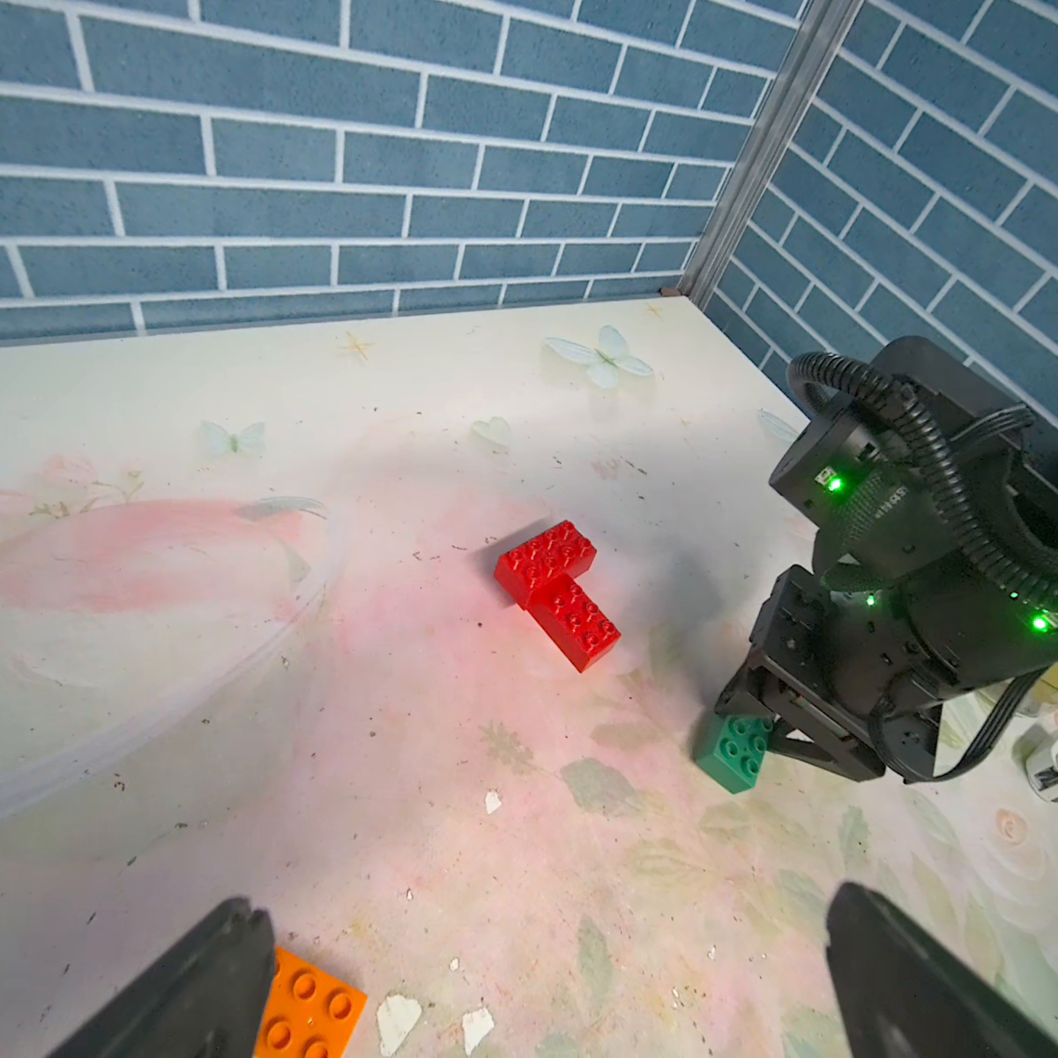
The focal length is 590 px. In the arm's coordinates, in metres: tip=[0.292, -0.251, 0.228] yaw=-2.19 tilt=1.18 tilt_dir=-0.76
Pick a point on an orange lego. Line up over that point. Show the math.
Orange lego: at (311, 1016)
Spot straight below the gripper: (387, 1021)
Offset right in the image ≈ -0.032 m
Offset up in the image ≈ 0.000 m
Image right, in the arm's axes = (cos(yaw), sin(yaw)) = (cos(-2.19), sin(-2.19)) = (-0.580, -0.814)
Image up, in the arm's axes = (-sin(yaw), cos(yaw)) = (0.814, -0.580)
Move = offset right × image right + offset up × image up = -0.032 × (-0.580, -0.814) + 0.000 × (0.814, -0.580) = (0.019, 0.026) m
Target = tip + move = (0.292, -0.251) + (0.019, 0.026) = (0.311, -0.225) m
Length of the move = √(0.019² + 0.026²) = 0.032 m
Lined up to begin with (within 0.02 m)? 0.032 ≥ 0.02, so no
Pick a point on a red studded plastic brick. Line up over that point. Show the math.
Red studded plastic brick: at (581, 629)
Spot straight below the gripper: (387, 1021)
Offset right in the image ≈ 0.085 m
Offset up in the image ≈ 0.189 m
Image right, in the arm's axes = (cos(yaw), sin(yaw)) = (cos(-2.19), sin(-2.19)) = (-0.580, -0.814)
Image up, in the arm's axes = (-sin(yaw), cos(yaw)) = (0.814, -0.580)
Move = offset right × image right + offset up × image up = 0.085 × (-0.580, -0.814) + 0.189 × (0.814, -0.580) = (0.105, -0.179) m
Target = tip + move = (0.292, -0.251) + (0.105, -0.179) = (0.397, -0.430) m
Length of the move = √(0.105² + (-0.179)²) = 0.208 m
Lined up to begin with (within 0.02 m)? 0.208 ≥ 0.02, so no
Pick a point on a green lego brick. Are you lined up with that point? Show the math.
Green lego brick: at (734, 736)
Spot straight below the gripper: (387, 1021)
Offset right in the image ≈ 0.178 m
Offset up in the image ≈ 0.131 m
Image right, in the arm's axes = (cos(yaw), sin(yaw)) = (cos(-2.19), sin(-2.19)) = (-0.580, -0.814)
Image up, in the arm's axes = (-sin(yaw), cos(yaw)) = (0.814, -0.580)
Move = offset right × image right + offset up × image up = 0.178 × (-0.580, -0.814) + 0.131 × (0.814, -0.580) = (0.003, -0.221) m
Target = tip + move = (0.292, -0.251) + (0.003, -0.221) = (0.295, -0.472) m
Length of the move = √(0.003² + (-0.221)²) = 0.221 m
Lined up (within 0.02 m)? 0.221 ≥ 0.02, so no
